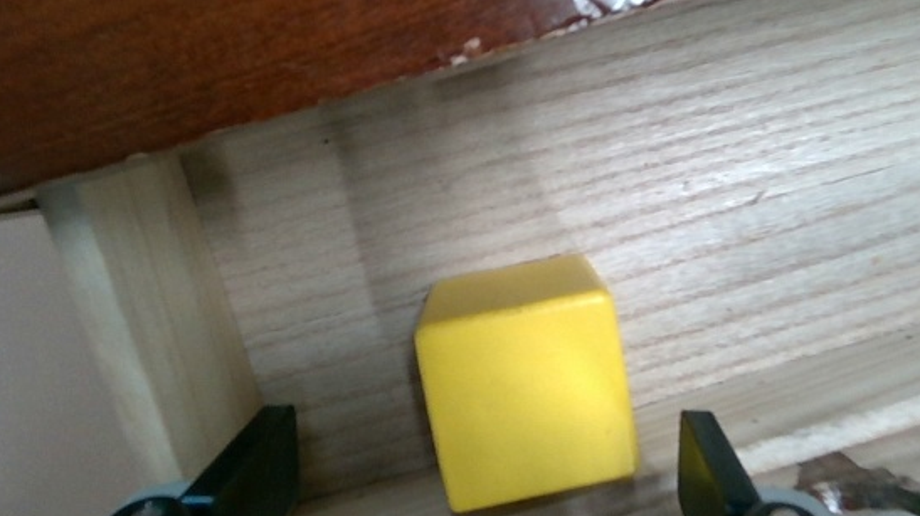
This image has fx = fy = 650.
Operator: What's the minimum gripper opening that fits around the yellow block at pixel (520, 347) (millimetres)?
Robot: 50 mm.
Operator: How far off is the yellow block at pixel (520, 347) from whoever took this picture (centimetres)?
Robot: 16.4 cm.
